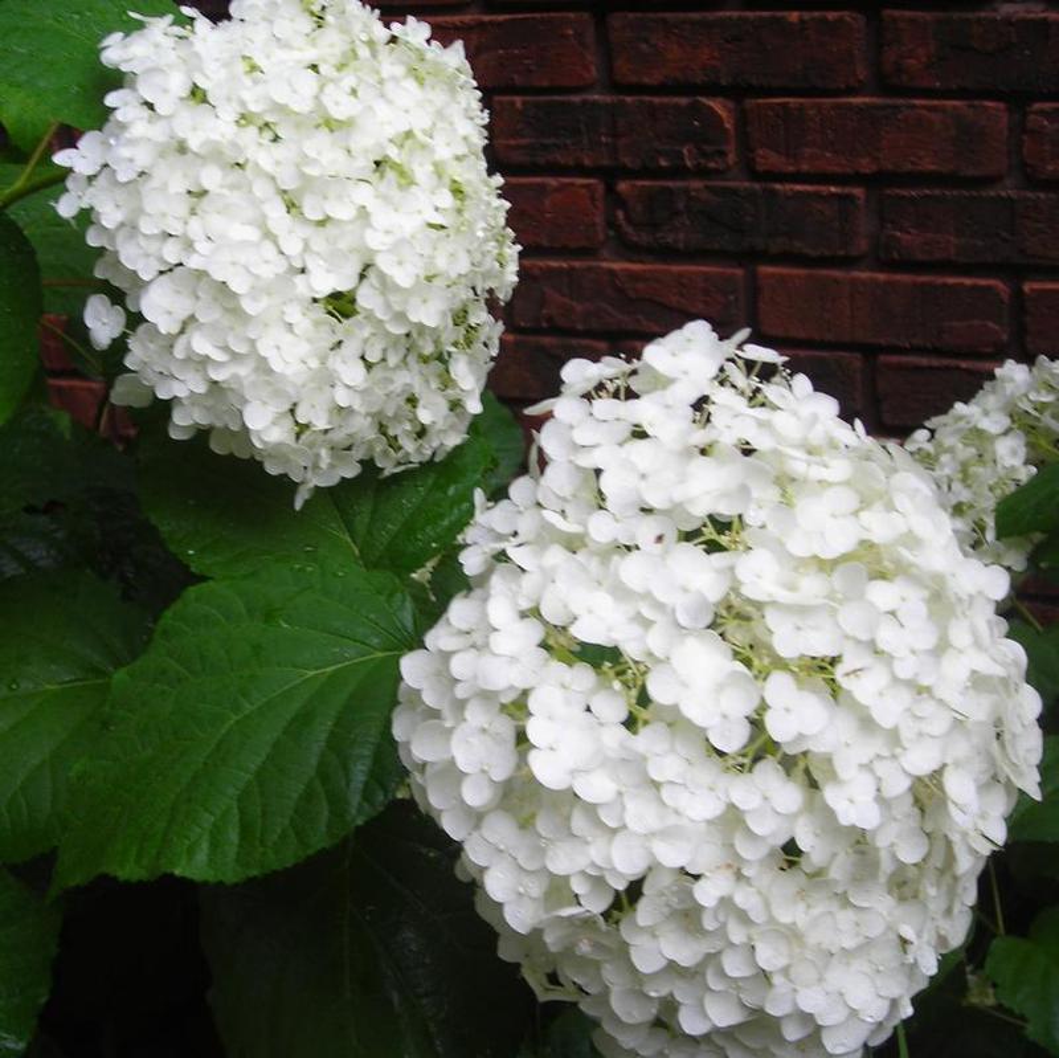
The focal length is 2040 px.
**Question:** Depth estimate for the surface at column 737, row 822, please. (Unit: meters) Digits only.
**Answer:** 0.770

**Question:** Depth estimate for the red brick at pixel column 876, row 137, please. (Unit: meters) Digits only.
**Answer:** 1.510

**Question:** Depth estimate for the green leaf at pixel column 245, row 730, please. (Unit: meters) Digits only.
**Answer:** 0.875

